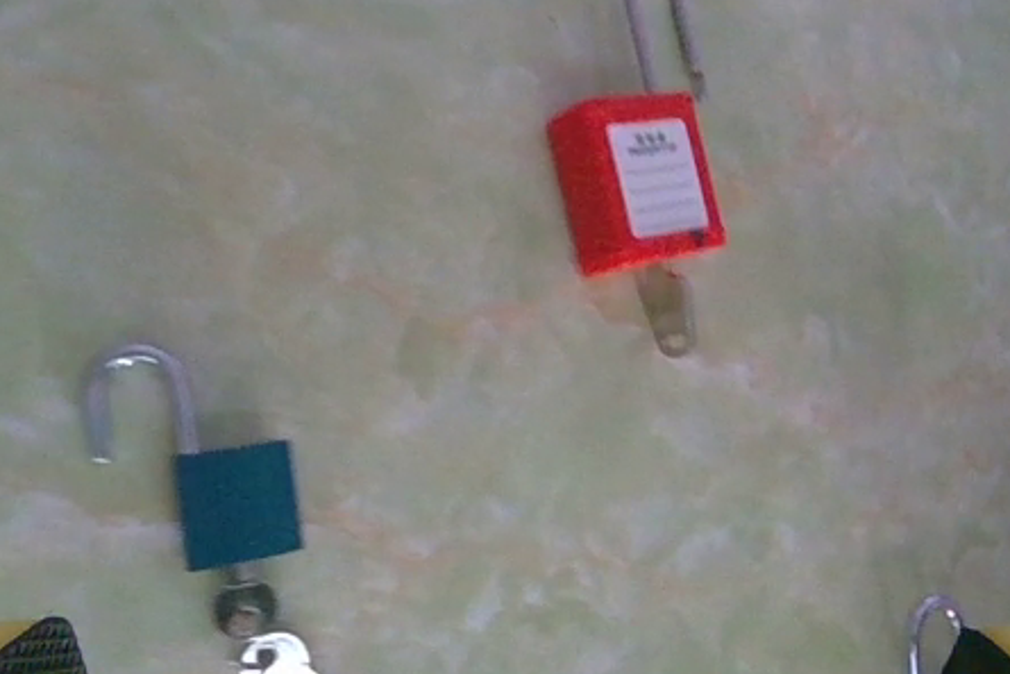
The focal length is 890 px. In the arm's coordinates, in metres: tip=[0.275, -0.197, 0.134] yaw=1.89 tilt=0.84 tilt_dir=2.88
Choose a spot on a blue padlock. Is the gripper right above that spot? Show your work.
Blue padlock: pixel (239, 502)
Spot straight below the gripper: (245, 546)
Error right in the picture ≈ -0.002 m
Error up in the picture ≈ 0.009 m
Picture right, in the arm's axes = (cos(yaw), sin(yaw)) = (cos(1.89), sin(1.89)) = (-0.314, 0.949)
Picture up, in the arm's axes = (-sin(yaw), cos(yaw)) = (-0.949, -0.314)
Move = error right * picture right + error up * picture up = -0.002 * (-0.314, 0.949) + 0.009 * (-0.949, -0.314) = (-0.008, -0.005) m
New position = tip + move = (0.275, -0.197) + (-0.008, -0.005) = (0.267, -0.202) m
Length of the move = sqrt((-0.008)^2 + (-0.005)^2) = 0.009 m
Lined up (within 0.02 m)? 0.009 < 0.02, so yes
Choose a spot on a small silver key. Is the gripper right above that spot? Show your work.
Small silver key: pixel (289, 672)
Spot straight below the gripper: (245, 546)
Error right in the picture ≈ 0.014 m
Error up in the picture ≈ -0.029 m
Picture right, in the arm's axes = (cos(yaw), sin(yaw)) = (cos(1.89), sin(1.89)) = (-0.314, 0.949)
Picture up, in the arm's axes = (-sin(yaw), cos(yaw)) = (-0.949, -0.314)
Move = error right * picture right + error up * picture up = 0.014 * (-0.314, 0.949) + (-0.029) * (-0.949, -0.314) = (0.023, 0.022) m
New position = tip + move = (0.275, -0.197) + (0.023, 0.022) = (0.298, -0.175) m
Length of the move = sqrt(0.023^2 + 0.022^2) = 0.032 m
Lined up (within 0.02 m)? 0.032 >= 0.02, so no
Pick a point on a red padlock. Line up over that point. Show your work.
Red padlock: pixel (636, 189)
Spot straight below the gripper: (245, 546)
Error right in the picture ≈ 0.093 m
Error up in the picture ≈ 0.090 m
Picture right, in the arm's axes = (cos(yaw), sin(yaw)) = (cos(1.89), sin(1.89)) = (-0.314, 0.949)
Picture up, in the arm's axes = (-sin(yaw), cos(yaw)) = (-0.949, -0.314)
Move = error right * picture right + error up * picture up = 0.093 * (-0.314, 0.949) + 0.090 * (-0.949, -0.314) = (-0.115, 0.060) m
New position = tip + move = (0.275, -0.197) + (-0.115, 0.060) = (0.160, -0.137) m
Length of the move = sqrt((-0.115)^2 + 0.060^2) = 0.130 m
Lined up before moving (within 0.02 m)? 0.130 >= 0.02, so no
